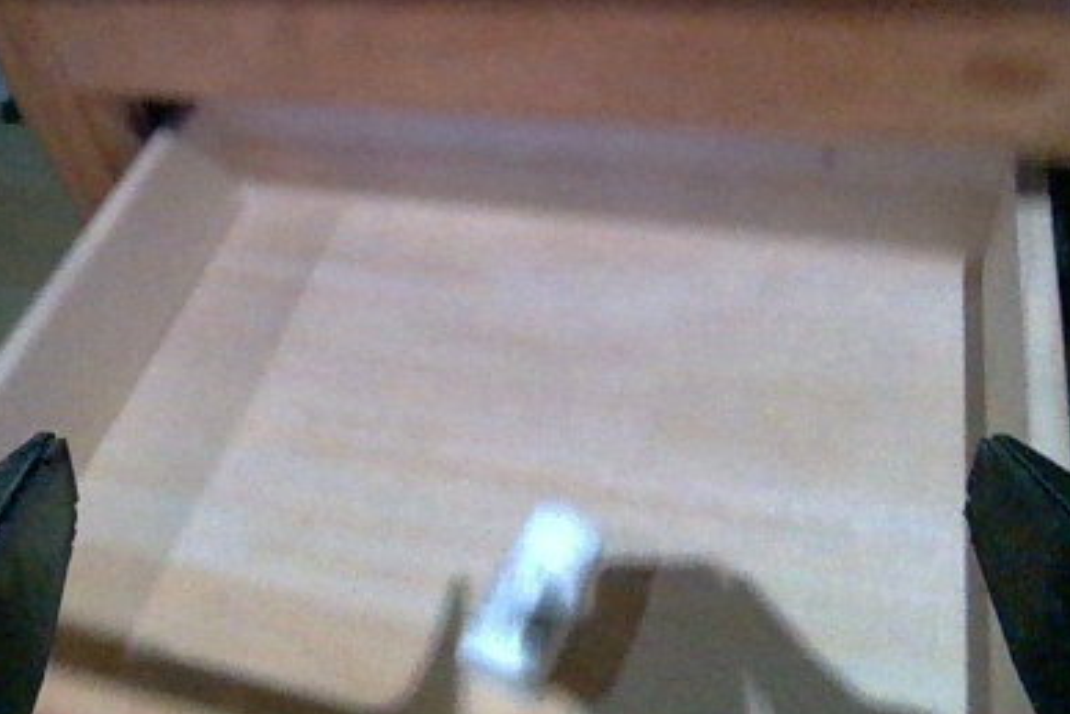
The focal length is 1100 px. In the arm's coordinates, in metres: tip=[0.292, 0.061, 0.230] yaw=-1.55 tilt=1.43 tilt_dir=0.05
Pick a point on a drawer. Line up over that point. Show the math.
Drawer: at (591, 332)
Going straight down, the gripper lands: below the image
Error right in the image ≈ 0.016 m
Error up in the image ≈ 0.241 m
Image right, in the arm's axes = (cos(yaw), sin(yaw)) = (cos(-1.55), sin(-1.55)) = (0.021, -1.000)
Image up, in the arm's axes = (-sin(yaw), cos(yaw)) = (1.000, 0.021)
Move = error right × image right + error up × image up = 0.016 × (0.021, -1.000) + 0.241 × (1.000, 0.021) = (0.241, -0.011) m
Goal = tip + move = (0.292, 0.061) + (0.241, -0.011) = (0.533, 0.050) m
Distance to move = √(0.241² + (-0.011)²) = 0.241 m
Lined up before the move (within 0.02 m)? 0.241 ≥ 0.02, so no
